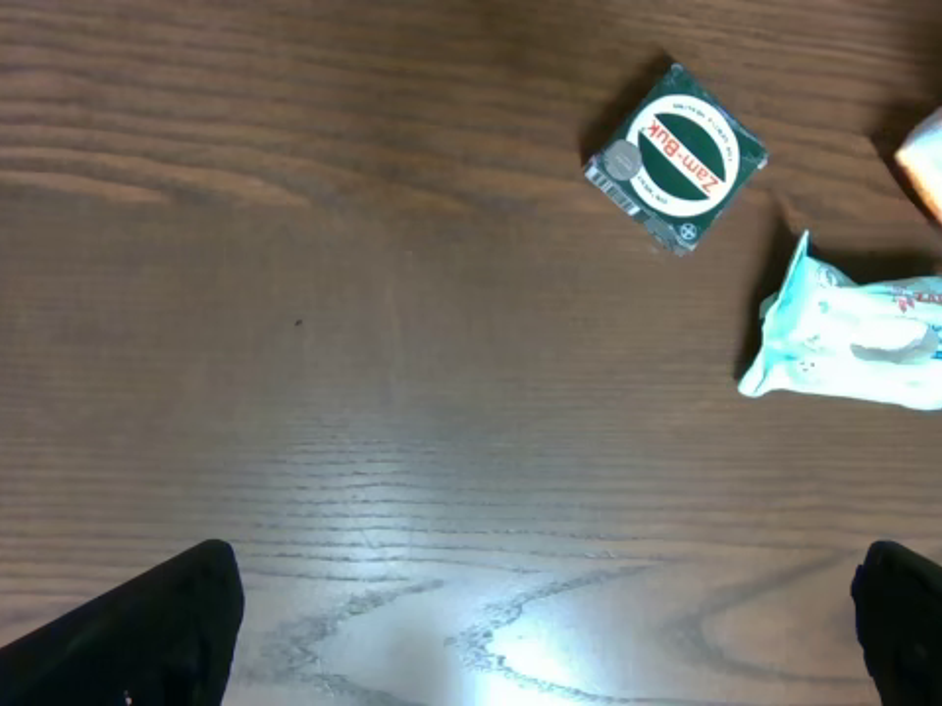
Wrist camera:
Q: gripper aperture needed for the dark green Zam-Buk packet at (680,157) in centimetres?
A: About 6 cm, judging by the image.
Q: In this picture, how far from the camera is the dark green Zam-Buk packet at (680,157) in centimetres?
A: Close to 30 cm.
